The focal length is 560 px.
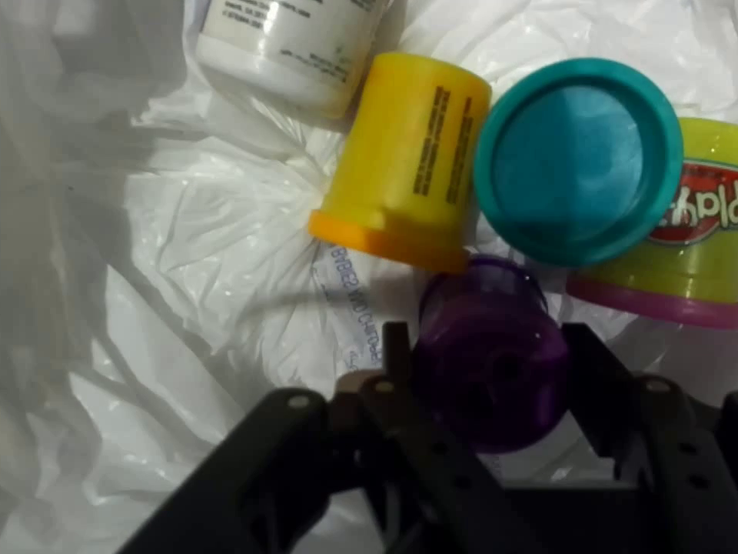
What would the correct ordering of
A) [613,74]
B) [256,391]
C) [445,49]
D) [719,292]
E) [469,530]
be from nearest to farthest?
1. [469,530]
2. [613,74]
3. [719,292]
4. [445,49]
5. [256,391]

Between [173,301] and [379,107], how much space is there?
9.9 cm

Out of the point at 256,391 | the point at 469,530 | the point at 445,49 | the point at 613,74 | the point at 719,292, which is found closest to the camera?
the point at 469,530

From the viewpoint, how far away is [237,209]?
0.632ft

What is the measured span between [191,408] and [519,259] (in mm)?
123

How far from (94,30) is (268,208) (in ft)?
0.247

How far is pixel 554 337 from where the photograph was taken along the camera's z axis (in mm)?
143

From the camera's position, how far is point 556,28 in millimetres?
177

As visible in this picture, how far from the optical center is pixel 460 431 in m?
0.143

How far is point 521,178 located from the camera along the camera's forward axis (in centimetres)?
14.2

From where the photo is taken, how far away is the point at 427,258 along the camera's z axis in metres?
0.157

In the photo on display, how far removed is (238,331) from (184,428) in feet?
0.120

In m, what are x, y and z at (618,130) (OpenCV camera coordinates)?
(0.062, -0.037, 0.140)

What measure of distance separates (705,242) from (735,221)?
0.011m

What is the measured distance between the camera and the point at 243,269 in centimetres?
19.6

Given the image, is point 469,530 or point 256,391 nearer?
point 469,530

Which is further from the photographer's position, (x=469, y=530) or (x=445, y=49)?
(x=445, y=49)

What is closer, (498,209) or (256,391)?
(498,209)

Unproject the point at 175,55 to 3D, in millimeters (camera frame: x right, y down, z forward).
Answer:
(-61, -70, 181)

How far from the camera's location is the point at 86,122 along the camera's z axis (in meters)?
0.181

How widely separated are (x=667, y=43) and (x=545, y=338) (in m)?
0.106

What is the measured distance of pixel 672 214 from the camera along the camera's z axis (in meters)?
0.153

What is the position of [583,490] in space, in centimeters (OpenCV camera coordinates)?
(3.7, 3.6, 9.5)
